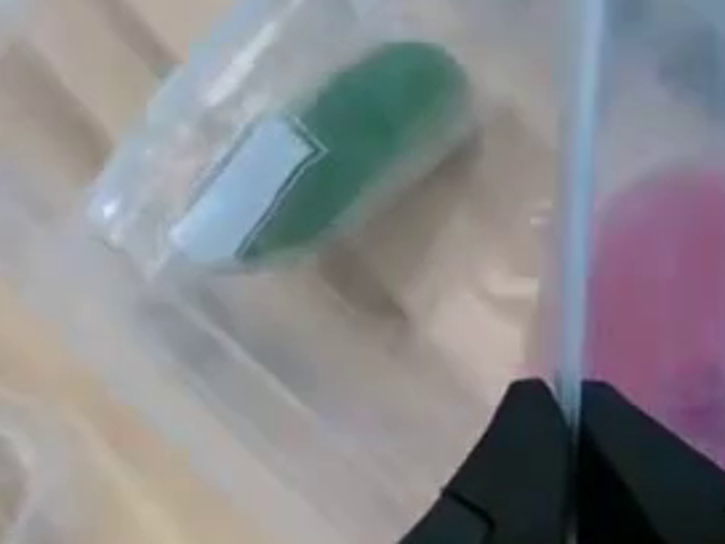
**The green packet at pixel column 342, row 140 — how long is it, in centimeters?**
Approximately 14.2 centimeters.

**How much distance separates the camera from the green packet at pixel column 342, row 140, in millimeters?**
Approximately 356 millimeters.

